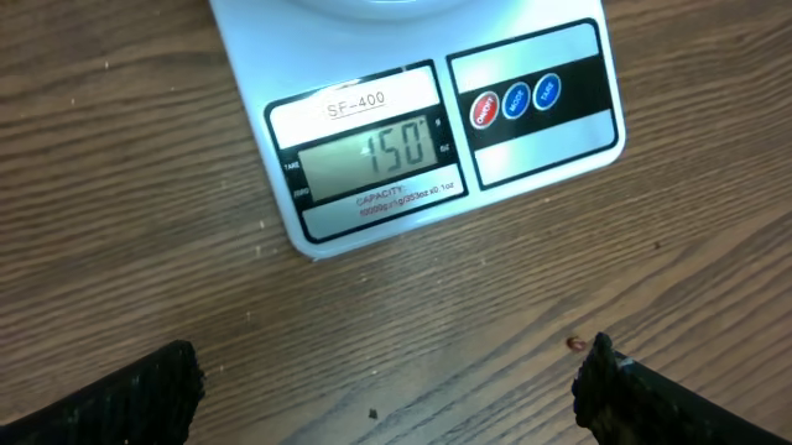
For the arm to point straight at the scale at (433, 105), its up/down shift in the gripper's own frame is forty-four millimetres up.
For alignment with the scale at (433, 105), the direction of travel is right.
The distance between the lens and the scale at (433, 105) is one hundred fifty-nine millimetres.
